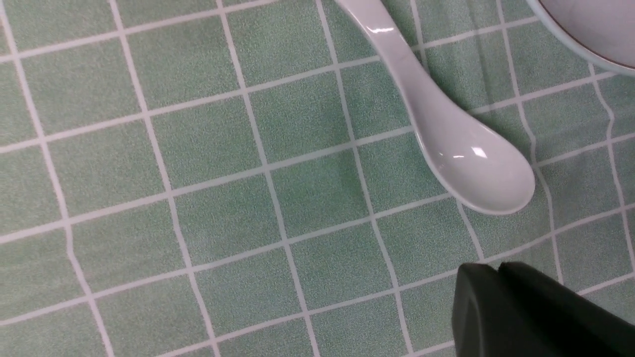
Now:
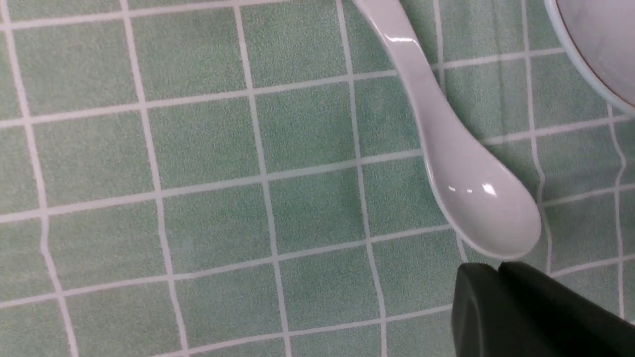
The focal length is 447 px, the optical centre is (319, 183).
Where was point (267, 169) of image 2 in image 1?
[267, 160]
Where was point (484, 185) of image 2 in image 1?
[474, 150]
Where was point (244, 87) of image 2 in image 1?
[237, 87]
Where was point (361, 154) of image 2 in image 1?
[355, 137]
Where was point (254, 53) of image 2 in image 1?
[243, 54]
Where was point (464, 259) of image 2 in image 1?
[467, 224]
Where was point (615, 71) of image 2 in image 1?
[589, 28]
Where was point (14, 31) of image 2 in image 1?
[22, 60]
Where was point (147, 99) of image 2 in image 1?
[149, 108]
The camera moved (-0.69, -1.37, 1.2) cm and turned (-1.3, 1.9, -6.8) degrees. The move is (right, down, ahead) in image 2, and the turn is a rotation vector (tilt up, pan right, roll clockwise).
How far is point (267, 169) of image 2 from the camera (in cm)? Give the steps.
Match in image 1: (267, 160)
Lens distortion: small
Without the rotation = (267, 160) rotated by (1.3, -1.9, 6.8) degrees = (256, 143)
Parallax in y = 143 - 169 = -26 px
Pixels from centre = 143 - 183 = -40 px
Depth = (focal length · move down - pixels from centre · move ahead) / parallax = (447 · (-1.37) - (-40) · 1.2) / (-26) = (-612.39 - (-48)) / (-26) = -564.39 / (-26) = 21.7 cm
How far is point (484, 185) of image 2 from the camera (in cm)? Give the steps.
Match in image 1: (474, 150)
Lens distortion: small
Without the rotation = (474, 150) rotated by (1.3, -1.9, 6.8) degrees = (461, 158)
Parallax in y = 158 - 185 = -27 px
Pixels from centre = 158 - 183 = -25 px
Depth = (focal length · move down - pixels from centre · move ahead) / parallax = (447 · (-1.37) - (-25) · 1.2) / (-27) = (-612.39 - (-30)) / (-27) = -582.39 / (-27) = 21.6 cm
